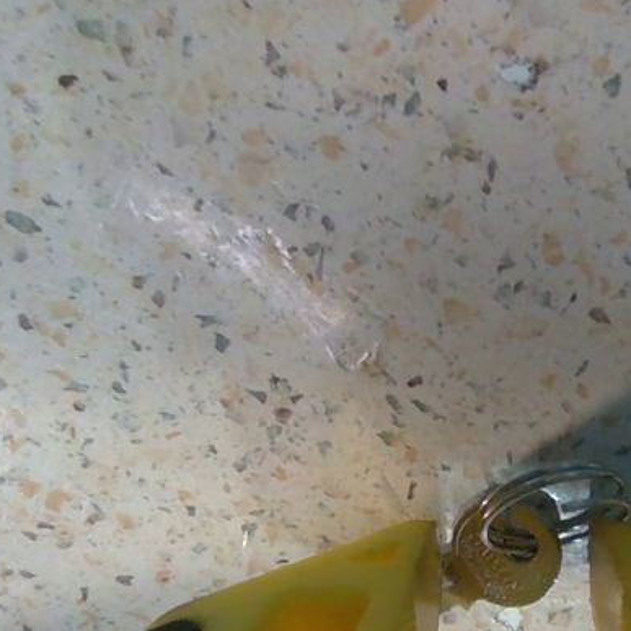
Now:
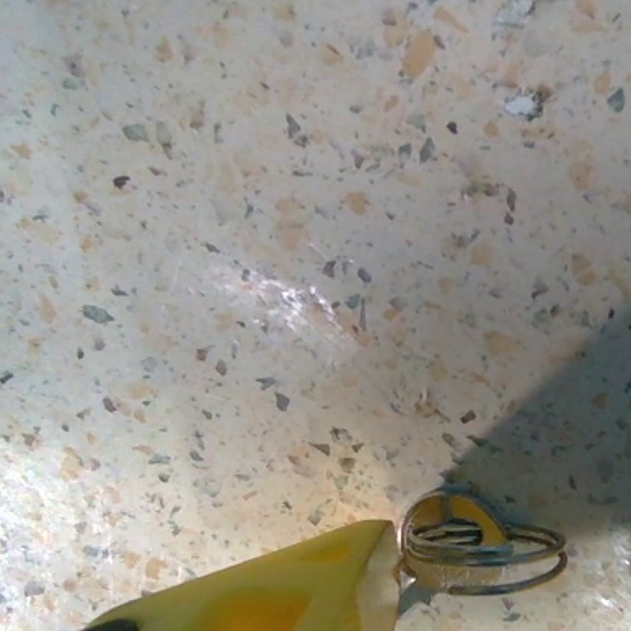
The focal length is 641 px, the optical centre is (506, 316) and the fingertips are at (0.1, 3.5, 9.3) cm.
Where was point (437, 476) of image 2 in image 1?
[375, 436]
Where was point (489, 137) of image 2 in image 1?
[479, 101]
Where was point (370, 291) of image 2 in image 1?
[332, 240]
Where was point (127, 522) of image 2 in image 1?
[32, 449]
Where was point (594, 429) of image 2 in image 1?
[539, 408]
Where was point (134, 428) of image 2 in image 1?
[51, 350]
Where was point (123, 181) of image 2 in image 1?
[69, 81]
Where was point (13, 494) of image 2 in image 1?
out of view
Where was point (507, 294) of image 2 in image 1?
[473, 264]
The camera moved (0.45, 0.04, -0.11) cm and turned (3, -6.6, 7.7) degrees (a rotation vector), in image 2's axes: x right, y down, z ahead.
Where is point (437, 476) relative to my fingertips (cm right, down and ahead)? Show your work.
Match in image 1: (375, 436)
Lens distortion: small
Without the rotation = (375, 436) rotated by (-3, 6.6, -7.7) degrees = (469, 481)
Parallax in x = 469 - 437 = 32 px
Pixels from centre = 469 - 506 = -37 px
Depth = (focal length * move right - pixels from centre * move ahead) / parallax = (641 * 0.45 - (-37) * (-0.11)) / 32 = (288.45 - 4.07) / 32 = 284.38 / 32 = 8.9 cm
Right of the camera = (x - centre x) * depth / focal length = (437 - 506) * 8.9 / 641 = -1.0 cm
Down from the camera = (y - centre y) * depth / focal length = (476 - 316) * 8.9 / 641 = 2.2 cm
Offset = (right, down, depth) - fingertips = (-1.0, 2.2, 8.9) - (0.1, 3.5, 9.3) = (-1.1, -1.3, -0.4) cm
Between the fingers? maybe
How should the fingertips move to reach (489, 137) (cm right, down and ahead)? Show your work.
Match in image 1: (479, 101)
Lens distortion: small
Without the rotation = (479, 101) rotated by (-3, 6.6, -7.7) degrees = (527, 138)
Parallax in x = 527 - 489 = 38 px
Pixels from centre = 527 - 506 = 21 px
Depth = (focal length * move right - pixels from centre * move ahead) / parallax = (641 * 0.45 - 21 * (-0.11)) / 38 = (288.45 - (-2.31)) / 38 = 290.76 / 38 = 7.7 cm
Right of the camera = (x - centre x) * depth / focal length = (489 - 506) * 7.7 / 641 = -0.2 cm
Down from the camera = (y - centre y) * depth / focal length = (137 - 316) * 7.7 / 641 = -2.2 cm
Offset = (right, down, depth) - fingertips = (-0.2, -2.2, 7.7) - (0.1, 3.5, 9.3) = (-0.3, -5.7, -1.6) cm
Between the fingers? no
